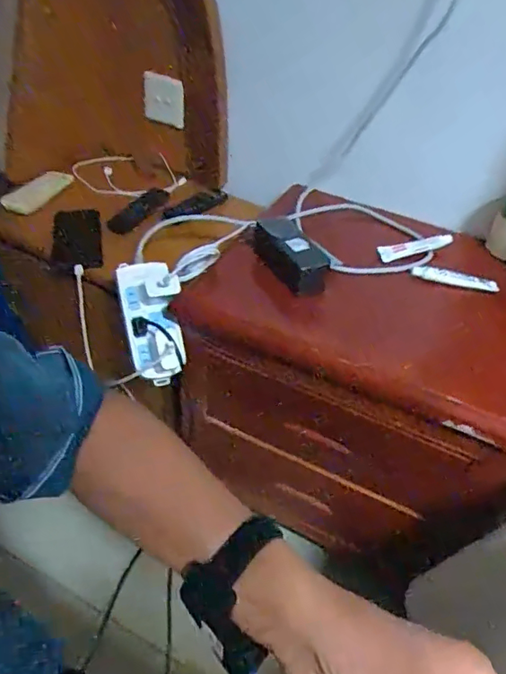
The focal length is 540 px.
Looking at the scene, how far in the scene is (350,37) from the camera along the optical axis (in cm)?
101.5

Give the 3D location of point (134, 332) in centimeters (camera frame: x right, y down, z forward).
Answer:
(-16.8, -0.7, 76.0)

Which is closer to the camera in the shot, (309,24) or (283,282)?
(283,282)

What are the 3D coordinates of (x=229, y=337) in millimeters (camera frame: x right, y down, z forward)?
(-34, 1, 779)

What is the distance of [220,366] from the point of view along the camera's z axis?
81.0 centimetres

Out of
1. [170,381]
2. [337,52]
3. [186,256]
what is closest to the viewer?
[186,256]

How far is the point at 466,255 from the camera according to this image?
0.850 m

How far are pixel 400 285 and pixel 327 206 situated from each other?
0.620ft

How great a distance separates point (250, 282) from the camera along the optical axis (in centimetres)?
76.4

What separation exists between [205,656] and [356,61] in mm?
1137

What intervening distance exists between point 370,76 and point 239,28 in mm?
400

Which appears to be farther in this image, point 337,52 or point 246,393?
point 337,52

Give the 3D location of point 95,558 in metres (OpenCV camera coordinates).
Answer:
(-0.226, 0.318, 0.773)

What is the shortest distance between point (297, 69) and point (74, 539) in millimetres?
984

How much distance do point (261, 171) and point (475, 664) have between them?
1457mm

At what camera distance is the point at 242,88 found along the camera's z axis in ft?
3.882

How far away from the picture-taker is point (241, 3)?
0.802 metres

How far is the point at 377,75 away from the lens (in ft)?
3.858

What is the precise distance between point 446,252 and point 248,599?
682mm

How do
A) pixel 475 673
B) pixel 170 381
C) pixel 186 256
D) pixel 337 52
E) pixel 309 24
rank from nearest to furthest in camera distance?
pixel 475 673 → pixel 186 256 → pixel 170 381 → pixel 309 24 → pixel 337 52

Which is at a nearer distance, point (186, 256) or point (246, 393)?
point (186, 256)

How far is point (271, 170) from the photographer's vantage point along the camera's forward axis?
1618mm

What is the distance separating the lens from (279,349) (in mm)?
778
